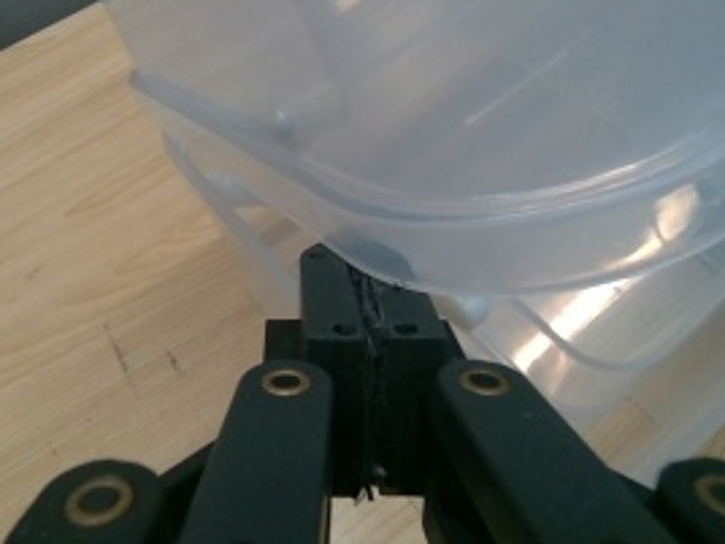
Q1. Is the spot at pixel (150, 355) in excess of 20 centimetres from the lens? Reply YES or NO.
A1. YES

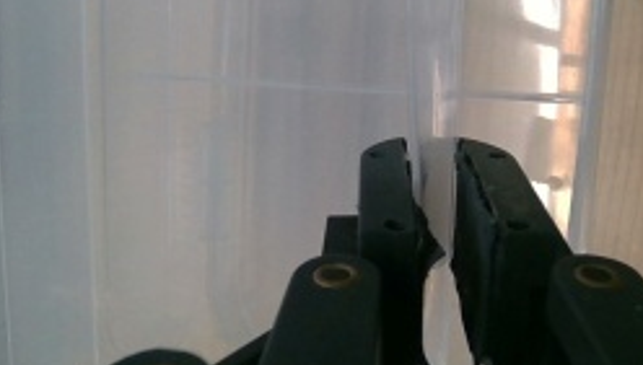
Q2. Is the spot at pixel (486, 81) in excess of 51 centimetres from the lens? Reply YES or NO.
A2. NO

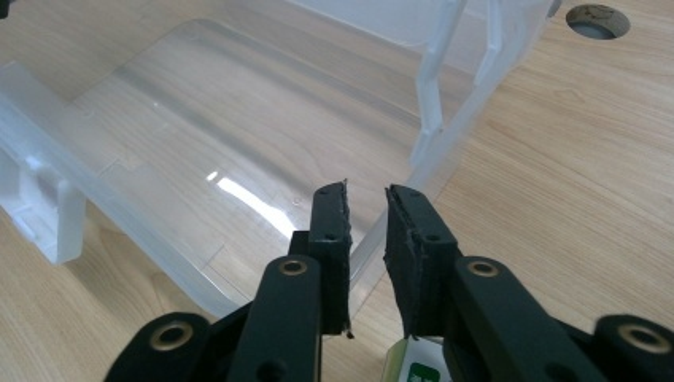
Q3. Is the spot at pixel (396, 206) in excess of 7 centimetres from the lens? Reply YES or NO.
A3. YES

